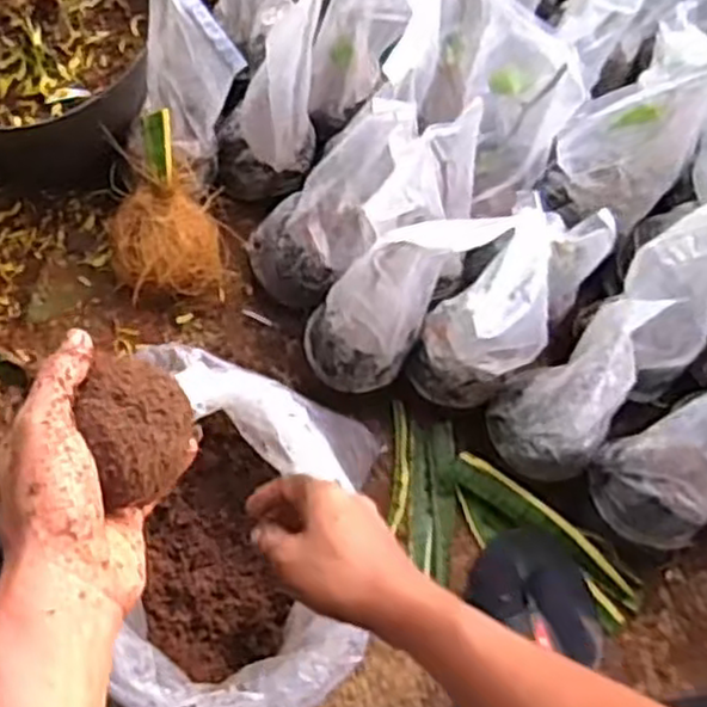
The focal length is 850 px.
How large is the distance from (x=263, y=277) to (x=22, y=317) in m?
0.236

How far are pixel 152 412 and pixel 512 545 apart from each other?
475 mm

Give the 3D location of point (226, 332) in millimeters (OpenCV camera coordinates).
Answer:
(-125, -21, 812)

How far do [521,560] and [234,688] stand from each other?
0.291 meters

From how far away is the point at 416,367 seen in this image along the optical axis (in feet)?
2.549

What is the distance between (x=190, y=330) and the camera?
0.803m

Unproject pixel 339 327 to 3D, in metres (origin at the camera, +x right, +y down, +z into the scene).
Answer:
(-0.017, -0.022, 0.729)

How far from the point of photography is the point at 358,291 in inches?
26.67

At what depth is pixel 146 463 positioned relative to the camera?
14.67 inches

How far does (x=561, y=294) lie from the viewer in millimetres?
790

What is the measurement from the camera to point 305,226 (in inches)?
29.84

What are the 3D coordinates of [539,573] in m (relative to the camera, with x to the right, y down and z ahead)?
(0.145, 0.183, 0.770)

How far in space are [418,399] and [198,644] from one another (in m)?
0.306

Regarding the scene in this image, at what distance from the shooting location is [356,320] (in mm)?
707

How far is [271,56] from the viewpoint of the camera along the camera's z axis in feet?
2.314

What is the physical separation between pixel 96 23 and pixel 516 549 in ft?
1.993

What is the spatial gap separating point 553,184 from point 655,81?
5.06 inches

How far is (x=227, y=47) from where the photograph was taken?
2.133 ft
